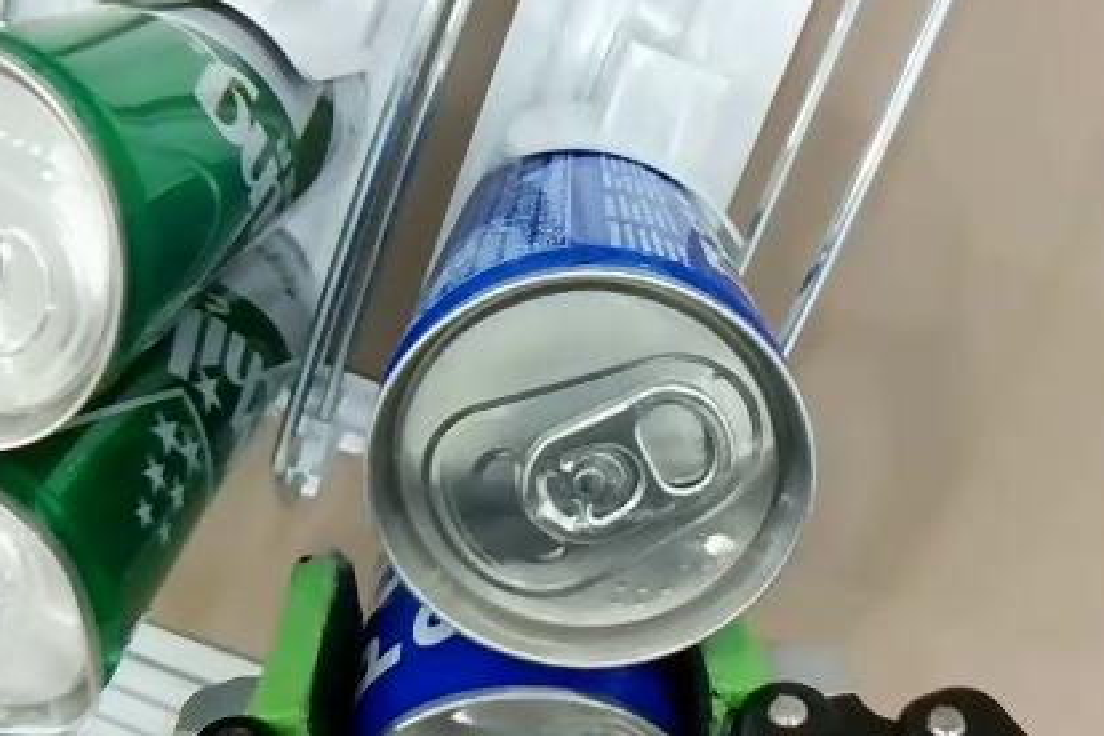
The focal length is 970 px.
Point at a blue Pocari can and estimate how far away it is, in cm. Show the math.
Position in the image: (593, 457)
Opposite edges: (407, 336), (806, 507)
Span in the image = sqrt((806 - 407)^2 + (507 - 336)^2) = 434 px
Real span: about 4.8 cm
Distance from the camera = focal length * real span / span in the image = 970 * 4.8 / 434 = 10.7 cm
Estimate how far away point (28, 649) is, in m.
0.118
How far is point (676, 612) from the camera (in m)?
0.108
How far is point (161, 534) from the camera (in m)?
0.140
